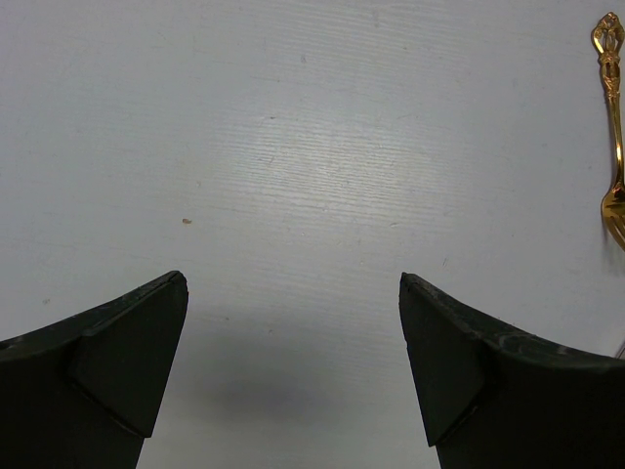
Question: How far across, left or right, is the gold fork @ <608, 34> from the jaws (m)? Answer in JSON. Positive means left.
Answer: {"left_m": -0.244}

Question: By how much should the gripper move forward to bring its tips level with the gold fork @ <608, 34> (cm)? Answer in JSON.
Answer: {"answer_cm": 23.5}

